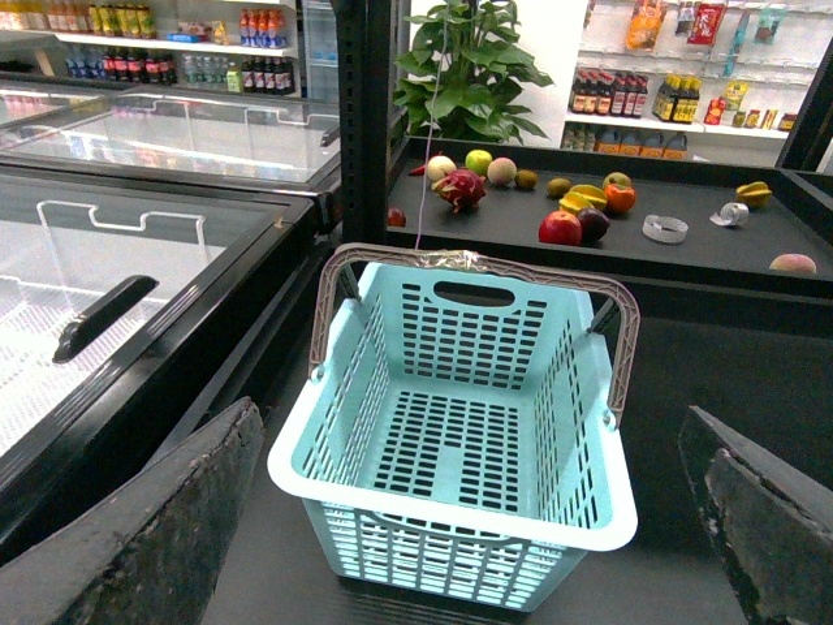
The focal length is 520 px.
<question>Compared to 20 centimeters, is the basket wider?</question>
<answer>Yep</answer>
<question>The handle @ (91, 324) or the basket: which one is farther away from the camera?</question>
<answer>basket</answer>
